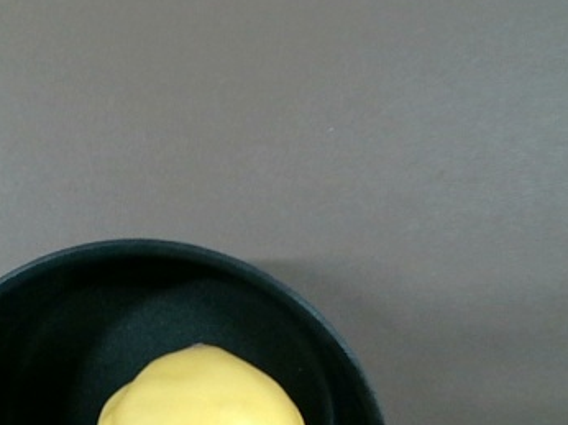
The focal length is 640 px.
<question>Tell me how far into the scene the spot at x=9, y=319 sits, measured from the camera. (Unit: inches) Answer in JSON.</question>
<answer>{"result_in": 9.8}</answer>
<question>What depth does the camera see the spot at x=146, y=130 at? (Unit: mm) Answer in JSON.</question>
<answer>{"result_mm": 300}</answer>
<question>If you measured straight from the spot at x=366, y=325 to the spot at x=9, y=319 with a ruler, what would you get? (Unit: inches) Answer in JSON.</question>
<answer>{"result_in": 6.2}</answer>
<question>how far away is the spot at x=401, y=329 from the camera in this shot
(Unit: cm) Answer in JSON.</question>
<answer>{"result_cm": 29.8}</answer>
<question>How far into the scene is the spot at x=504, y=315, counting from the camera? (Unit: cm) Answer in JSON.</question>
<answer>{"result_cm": 30.0}</answer>
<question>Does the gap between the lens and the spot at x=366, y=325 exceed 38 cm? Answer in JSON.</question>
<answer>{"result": false}</answer>
